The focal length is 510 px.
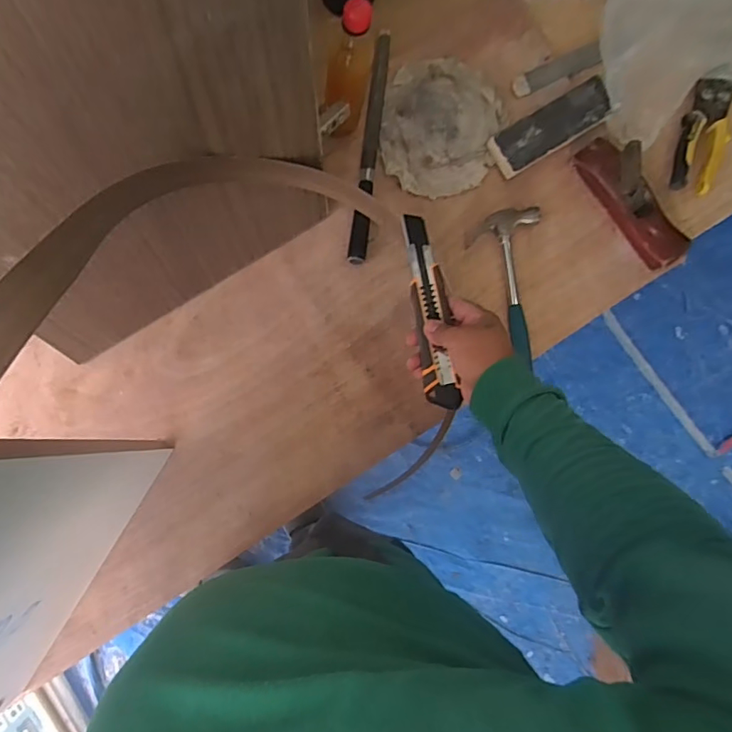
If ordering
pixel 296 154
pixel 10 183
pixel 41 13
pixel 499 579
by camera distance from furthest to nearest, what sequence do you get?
pixel 499 579 → pixel 296 154 → pixel 10 183 → pixel 41 13

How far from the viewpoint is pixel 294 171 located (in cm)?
61.4

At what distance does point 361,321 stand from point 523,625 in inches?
38.16

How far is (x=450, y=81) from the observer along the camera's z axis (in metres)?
0.78

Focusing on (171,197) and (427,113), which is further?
(427,113)

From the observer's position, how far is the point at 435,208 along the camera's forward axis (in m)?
0.75

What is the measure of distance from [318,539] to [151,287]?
369mm

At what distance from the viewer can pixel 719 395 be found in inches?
55.69

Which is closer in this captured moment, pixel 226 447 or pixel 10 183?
pixel 10 183

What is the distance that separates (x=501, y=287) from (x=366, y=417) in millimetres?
257

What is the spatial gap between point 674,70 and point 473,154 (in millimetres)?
259

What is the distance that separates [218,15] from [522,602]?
1284 mm

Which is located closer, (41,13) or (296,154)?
(41,13)

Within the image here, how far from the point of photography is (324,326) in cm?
71.4

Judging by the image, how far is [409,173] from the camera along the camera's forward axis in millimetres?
749

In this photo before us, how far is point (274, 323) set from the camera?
0.70m

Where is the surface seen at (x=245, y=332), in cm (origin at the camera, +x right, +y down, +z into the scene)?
(-16.9, -4.1, 69.0)

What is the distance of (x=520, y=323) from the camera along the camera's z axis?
73.4 centimetres

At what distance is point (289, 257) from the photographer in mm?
713

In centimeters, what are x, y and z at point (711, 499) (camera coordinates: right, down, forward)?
(85.9, 35.3, 138.3)

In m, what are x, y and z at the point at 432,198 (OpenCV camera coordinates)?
(0.082, -0.221, 0.757)

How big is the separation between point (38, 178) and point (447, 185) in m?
0.52

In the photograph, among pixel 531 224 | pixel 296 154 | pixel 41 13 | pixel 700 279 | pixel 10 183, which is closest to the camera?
pixel 41 13
